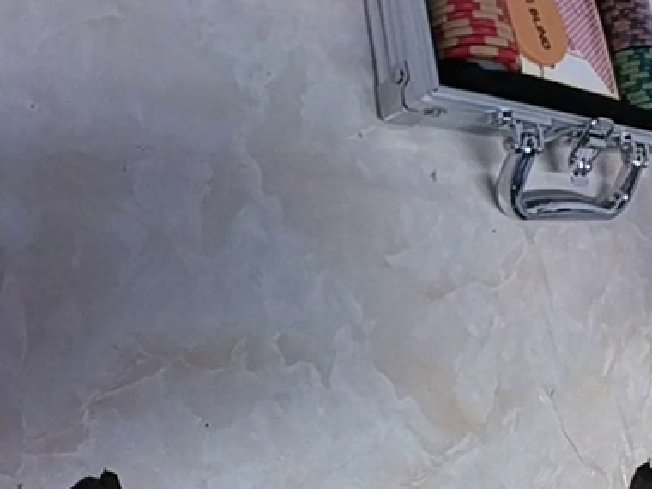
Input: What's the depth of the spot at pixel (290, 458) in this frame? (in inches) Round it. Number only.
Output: 7
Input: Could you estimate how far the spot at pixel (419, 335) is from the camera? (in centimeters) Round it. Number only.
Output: 22
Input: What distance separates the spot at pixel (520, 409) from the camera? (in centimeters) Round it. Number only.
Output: 25
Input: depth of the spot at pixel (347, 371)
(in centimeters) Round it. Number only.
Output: 21
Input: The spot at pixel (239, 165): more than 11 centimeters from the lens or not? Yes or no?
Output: Yes
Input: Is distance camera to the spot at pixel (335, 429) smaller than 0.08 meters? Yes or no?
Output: No
